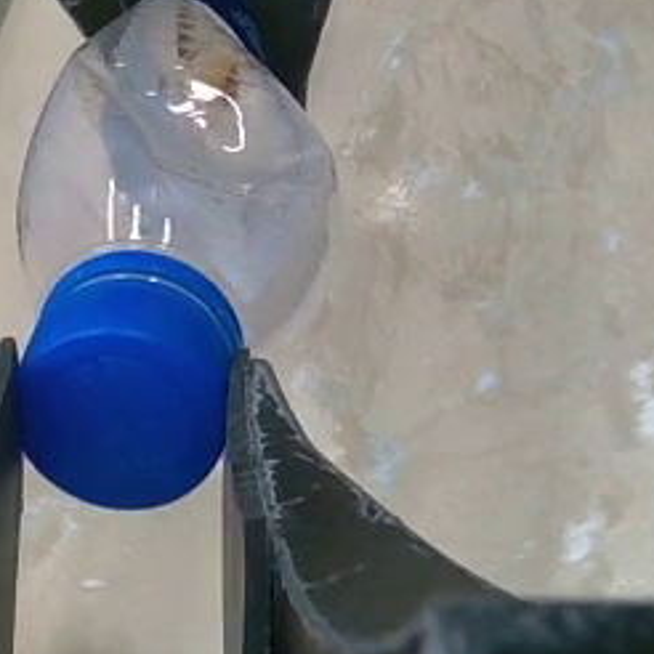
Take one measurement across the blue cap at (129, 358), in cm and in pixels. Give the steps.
Physical span ~ 3.6 cm
Opposite edges: (106, 506), (147, 251)
Span in the image = sqrt((147 - 106)**2 + (506 - 251)**2) = 258 px
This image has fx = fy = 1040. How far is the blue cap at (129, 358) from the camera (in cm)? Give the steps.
Depth = focal length * physical span / span in the image = 1040 * 3.6 / 258 = 14.5 cm
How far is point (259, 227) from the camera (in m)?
0.181
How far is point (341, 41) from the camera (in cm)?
44.9
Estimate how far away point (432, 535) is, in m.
0.355
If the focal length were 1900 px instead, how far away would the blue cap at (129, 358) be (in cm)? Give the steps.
Depth = focal length * physical span / span in the image = 1900 * 3.6 / 258 = 26.5 cm
